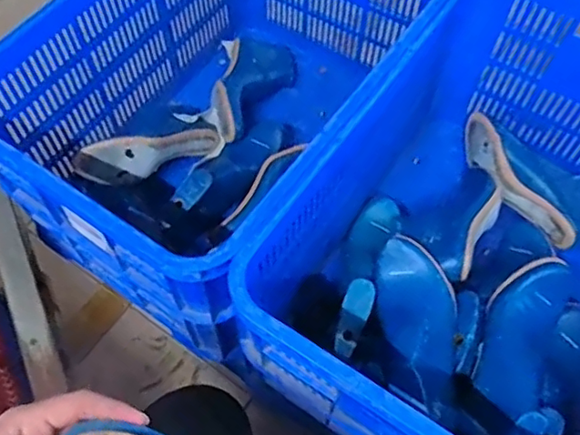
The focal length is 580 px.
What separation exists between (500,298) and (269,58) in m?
0.582

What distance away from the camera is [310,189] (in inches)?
24.82

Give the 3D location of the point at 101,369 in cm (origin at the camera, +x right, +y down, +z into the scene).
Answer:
(-48.8, 39.1, 146.6)

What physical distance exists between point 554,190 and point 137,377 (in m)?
1.058

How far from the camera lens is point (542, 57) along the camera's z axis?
88.7 centimetres

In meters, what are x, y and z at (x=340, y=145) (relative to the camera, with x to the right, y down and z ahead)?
(0.054, -0.080, 0.649)

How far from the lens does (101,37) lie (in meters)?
0.849

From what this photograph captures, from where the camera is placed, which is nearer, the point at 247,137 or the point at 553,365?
the point at 553,365

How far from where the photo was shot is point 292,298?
2.668 ft

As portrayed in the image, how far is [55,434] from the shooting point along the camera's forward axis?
0.402m

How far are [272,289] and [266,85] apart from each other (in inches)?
18.14

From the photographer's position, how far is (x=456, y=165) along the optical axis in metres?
1.017

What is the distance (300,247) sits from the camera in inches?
27.87

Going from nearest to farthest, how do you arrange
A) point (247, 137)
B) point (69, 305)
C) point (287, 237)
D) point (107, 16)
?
1. point (287, 237)
2. point (107, 16)
3. point (247, 137)
4. point (69, 305)

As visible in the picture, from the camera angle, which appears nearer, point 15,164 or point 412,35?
point 15,164

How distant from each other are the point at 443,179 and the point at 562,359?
35.6cm

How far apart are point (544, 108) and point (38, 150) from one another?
0.782 m

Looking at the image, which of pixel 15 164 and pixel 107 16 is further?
pixel 107 16

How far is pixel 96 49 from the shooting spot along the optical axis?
0.855 meters

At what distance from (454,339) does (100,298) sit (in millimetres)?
1067

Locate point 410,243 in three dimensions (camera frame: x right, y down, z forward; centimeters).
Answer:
(15.5, 3.4, 77.3)

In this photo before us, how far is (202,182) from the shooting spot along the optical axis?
85.0 centimetres

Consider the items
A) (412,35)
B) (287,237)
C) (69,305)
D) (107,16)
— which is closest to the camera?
(287,237)
